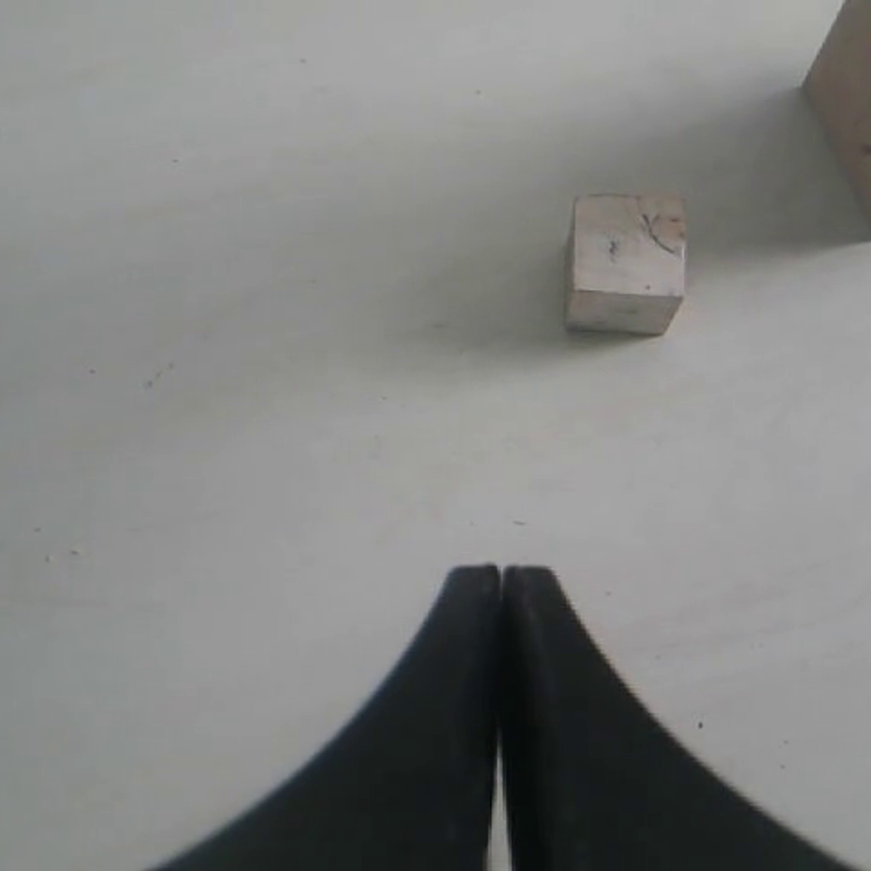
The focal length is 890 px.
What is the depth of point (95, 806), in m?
0.30
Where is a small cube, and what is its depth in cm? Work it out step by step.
Pixel: (630, 264)
Edges: (623, 330), (629, 194)
Span in pixels = sqrt((629 - 623)^2 + (330 - 194)^2) = 136 px
Physical span: about 5.0 cm
Depth = focal length * physical span / span in pixels = 890 * 5.0 / 136 = 32.7 cm
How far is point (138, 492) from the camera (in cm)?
33.3
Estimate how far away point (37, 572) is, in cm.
32.4
